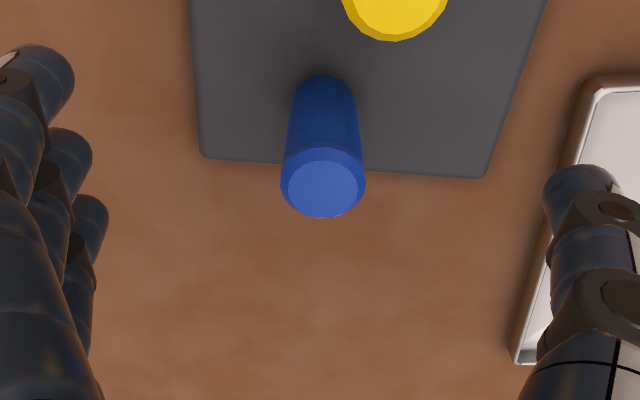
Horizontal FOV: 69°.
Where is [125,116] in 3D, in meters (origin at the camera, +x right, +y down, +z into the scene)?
(-0.085, -0.036, 0.202)

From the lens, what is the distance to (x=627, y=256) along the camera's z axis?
0.323 ft

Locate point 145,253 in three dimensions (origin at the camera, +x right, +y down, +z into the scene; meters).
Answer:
(-0.094, 0.029, 0.250)

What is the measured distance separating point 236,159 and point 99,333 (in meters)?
0.17

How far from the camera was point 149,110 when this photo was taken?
0.20m

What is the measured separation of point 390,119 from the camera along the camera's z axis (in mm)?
191

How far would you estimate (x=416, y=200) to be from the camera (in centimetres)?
22.8

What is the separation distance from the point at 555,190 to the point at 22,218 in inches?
4.95

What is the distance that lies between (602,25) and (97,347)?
1.061 feet

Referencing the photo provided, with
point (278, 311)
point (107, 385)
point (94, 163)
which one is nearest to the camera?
point (94, 163)

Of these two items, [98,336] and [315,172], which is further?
[98,336]

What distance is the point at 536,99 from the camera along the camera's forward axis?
196 millimetres

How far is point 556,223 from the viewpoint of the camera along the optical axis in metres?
0.12

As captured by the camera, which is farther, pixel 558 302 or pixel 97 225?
pixel 97 225

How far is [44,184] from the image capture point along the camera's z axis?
0.11m

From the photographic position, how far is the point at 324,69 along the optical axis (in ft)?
0.59

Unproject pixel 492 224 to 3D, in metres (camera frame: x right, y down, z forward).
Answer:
(0.088, 0.012, 0.236)

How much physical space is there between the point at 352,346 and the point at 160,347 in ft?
0.41

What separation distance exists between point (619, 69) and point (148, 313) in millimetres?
271

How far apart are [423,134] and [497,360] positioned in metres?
0.19

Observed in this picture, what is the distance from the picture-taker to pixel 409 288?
26.4 centimetres

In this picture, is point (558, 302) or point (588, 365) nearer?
point (588, 365)

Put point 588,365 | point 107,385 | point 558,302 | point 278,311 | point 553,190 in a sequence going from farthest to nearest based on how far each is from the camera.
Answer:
point 107,385, point 278,311, point 553,190, point 558,302, point 588,365
